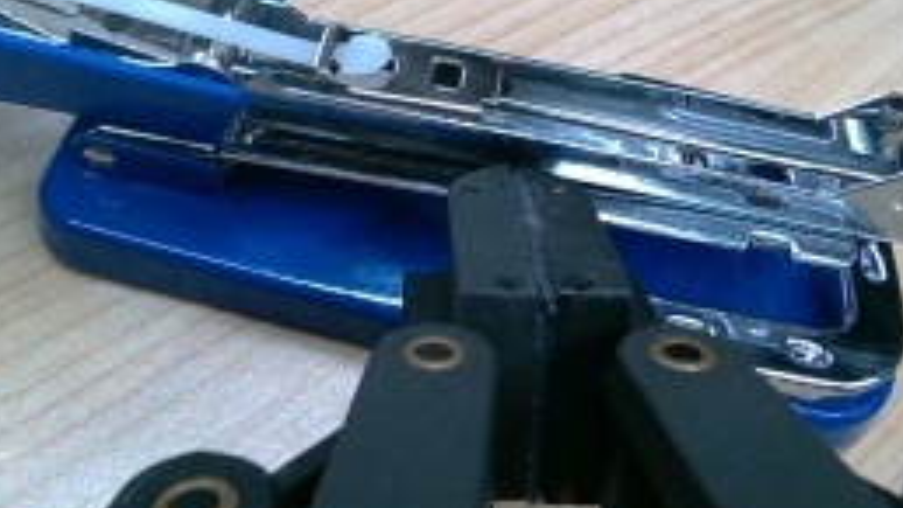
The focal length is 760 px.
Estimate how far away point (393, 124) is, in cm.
10.3
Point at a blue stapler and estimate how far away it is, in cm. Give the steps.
Position in the image: (278, 134)
Endpoints: (274, 320), (338, 26)
Apparent size = √((338 - 274)² + (320 - 26)²) = 301 px
True size ≈ 4.4 cm
Depth = focal length · true size / apparent size = 760 · 4.4 / 301 = 11.1 cm
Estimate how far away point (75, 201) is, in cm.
11.0
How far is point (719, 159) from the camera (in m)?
0.11
